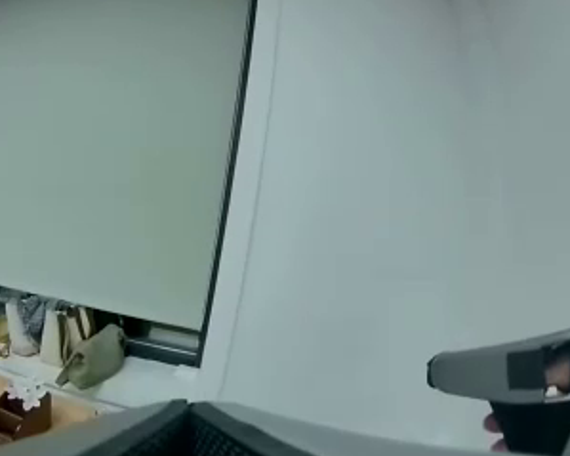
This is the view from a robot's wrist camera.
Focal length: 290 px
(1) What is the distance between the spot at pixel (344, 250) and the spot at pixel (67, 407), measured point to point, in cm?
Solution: 108.6
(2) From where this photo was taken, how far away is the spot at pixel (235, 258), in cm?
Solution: 102.8
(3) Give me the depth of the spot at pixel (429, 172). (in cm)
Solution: 124.3
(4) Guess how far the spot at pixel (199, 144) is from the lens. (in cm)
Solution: 124.0
